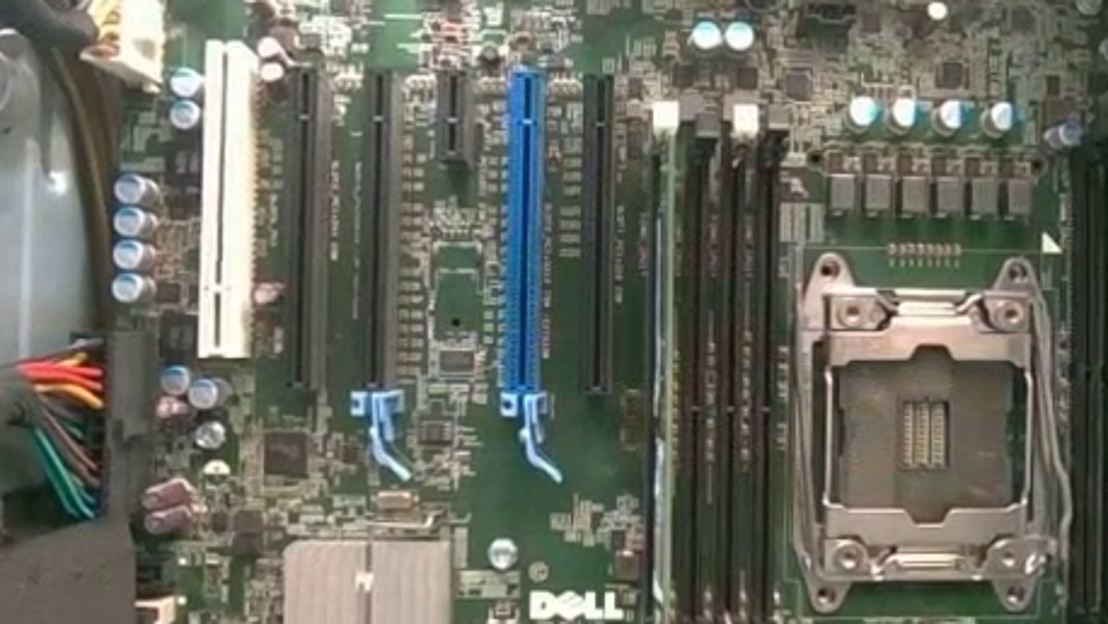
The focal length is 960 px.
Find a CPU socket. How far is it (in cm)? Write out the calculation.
Pixel: (913, 380)
Edge pixels: (924, 291), (924, 581)
Size in pixels = 581 - 291 = 290 px
Real size: about 8.5 cm
Distance = focal length * real size / size in pixels = 960 * 8.5 / 290 = 28.1 cm
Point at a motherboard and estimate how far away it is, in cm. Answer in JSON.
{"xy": [726, 284], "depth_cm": 27.7}
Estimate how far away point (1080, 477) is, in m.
0.28
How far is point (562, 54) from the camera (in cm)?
27.9
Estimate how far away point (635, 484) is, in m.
0.28
